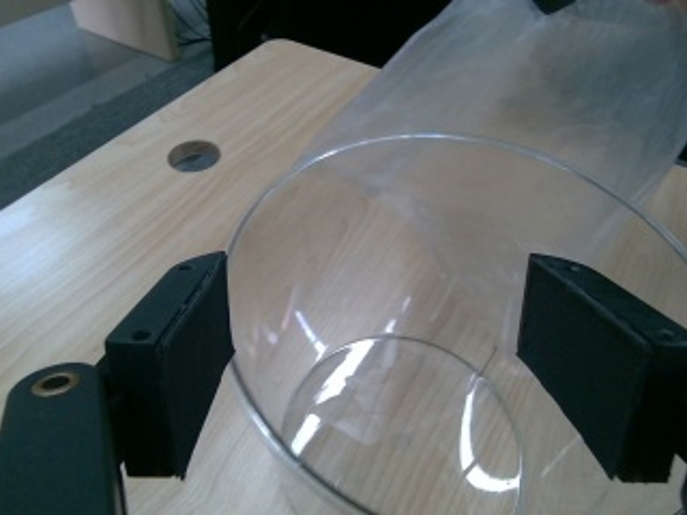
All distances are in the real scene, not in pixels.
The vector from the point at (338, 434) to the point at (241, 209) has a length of eight inches.
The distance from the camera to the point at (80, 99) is sixty-five inches.
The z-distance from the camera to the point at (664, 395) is three inches.
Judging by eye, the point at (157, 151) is seventeen inches from the camera.
